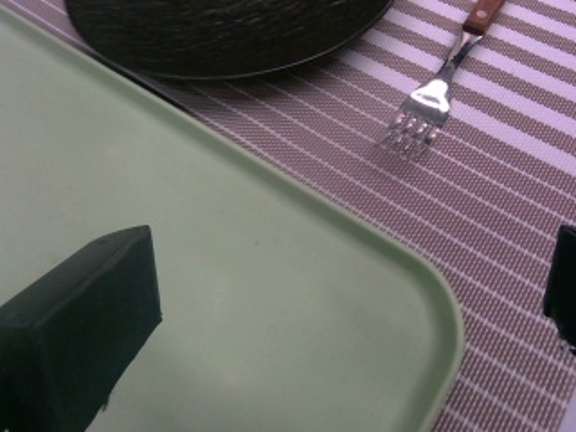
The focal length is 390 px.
(1) From where this photo was taken, how far away is the spot at (463,162) in centimetres? Round it. Just the number.
Solution: 19
(2) what depth is the spot at (296,238) at
I need it in centimetres. Round it. Just the number.
Solution: 17
(3) Tell me: the spot at (71,321) or the spot at (249,368), which is nearer the camera?
Solution: spot at (71,321)
(4) In this image, which is closer: the spot at (353,290) or the spot at (89,126)?
Solution: spot at (353,290)
(5) Could you estimate how far the spot at (551,238) is from the camera in centimetres? Round it. Just the number.
Solution: 17
(6) How far apart, point to point, are the spot at (353,290) and the spot at (89,126) in centimetres? Round it. Just the number.
Solution: 16
